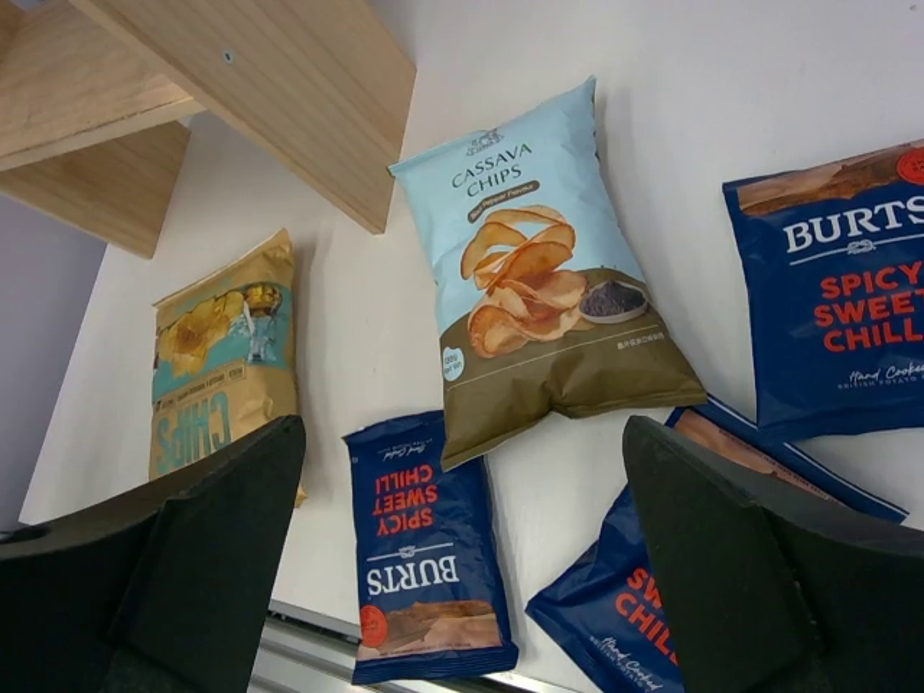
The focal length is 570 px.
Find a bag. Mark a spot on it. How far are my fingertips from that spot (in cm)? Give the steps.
Where the fingertips would meet: at (461, 426), depth ≈ 14.9 cm
Bag: at (550, 324), depth ≈ 37.9 cm
Ahead = object depth − fingertip depth = 37.9 − 14.9 = 23.0 cm
Right of the fingertips ≈ 5.7 cm
Down from the fingertips ≈ -3.8 cm
Total distance = √(ahead² + right² + down²) = √(23.0² + 5.7² + (-3.8)²) = 24.0 cm
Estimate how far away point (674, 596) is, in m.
0.113
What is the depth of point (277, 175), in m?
0.674
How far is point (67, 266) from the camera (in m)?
0.806
